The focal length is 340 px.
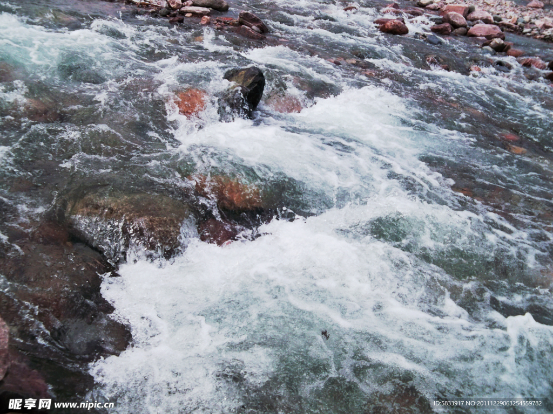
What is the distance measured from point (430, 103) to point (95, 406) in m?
7.63

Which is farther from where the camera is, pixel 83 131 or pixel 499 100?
pixel 499 100

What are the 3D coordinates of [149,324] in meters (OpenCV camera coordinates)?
(-1.11, 1.03, 2.99)

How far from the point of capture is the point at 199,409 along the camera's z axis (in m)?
2.46

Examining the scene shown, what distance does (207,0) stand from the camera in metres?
9.85

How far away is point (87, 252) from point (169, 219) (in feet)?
2.72

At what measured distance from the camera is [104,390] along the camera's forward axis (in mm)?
2479

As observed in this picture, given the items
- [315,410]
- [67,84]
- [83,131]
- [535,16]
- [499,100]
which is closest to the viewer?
[315,410]

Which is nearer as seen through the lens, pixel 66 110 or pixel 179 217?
pixel 179 217

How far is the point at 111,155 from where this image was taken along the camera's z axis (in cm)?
441

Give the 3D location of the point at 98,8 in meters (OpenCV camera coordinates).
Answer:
(-4.33, -4.83, 8.34)

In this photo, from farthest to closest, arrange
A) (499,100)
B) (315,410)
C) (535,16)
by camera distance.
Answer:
(535,16) → (499,100) → (315,410)

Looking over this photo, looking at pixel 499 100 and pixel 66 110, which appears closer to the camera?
pixel 66 110

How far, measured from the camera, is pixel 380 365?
2.87 metres

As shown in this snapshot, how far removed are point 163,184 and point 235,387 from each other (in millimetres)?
2443

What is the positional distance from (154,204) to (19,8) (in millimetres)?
6926

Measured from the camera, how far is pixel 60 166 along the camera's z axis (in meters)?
4.11

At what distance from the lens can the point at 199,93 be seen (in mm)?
5695

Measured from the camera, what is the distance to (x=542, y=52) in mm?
11195

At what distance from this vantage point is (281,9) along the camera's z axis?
37.6 feet

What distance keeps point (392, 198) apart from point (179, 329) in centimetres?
317

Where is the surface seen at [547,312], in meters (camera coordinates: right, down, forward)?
(2.79, 1.09, 3.54)

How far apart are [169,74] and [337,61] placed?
4.29 meters
